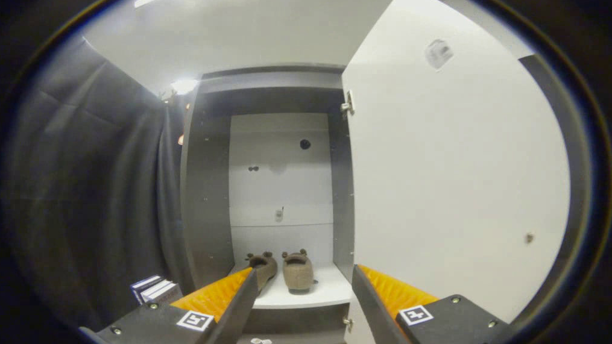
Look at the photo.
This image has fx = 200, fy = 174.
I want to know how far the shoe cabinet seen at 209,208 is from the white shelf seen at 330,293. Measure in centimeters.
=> Close to 38.1 cm.
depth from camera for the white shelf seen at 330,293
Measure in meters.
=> About 0.386 m.
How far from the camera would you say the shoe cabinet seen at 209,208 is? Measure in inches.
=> Close to 17.1 in.
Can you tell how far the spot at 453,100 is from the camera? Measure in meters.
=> Its depth is about 0.142 m.
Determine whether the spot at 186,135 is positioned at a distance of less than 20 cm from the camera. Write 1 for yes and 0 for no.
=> 0
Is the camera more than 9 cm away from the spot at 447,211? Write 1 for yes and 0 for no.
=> 1
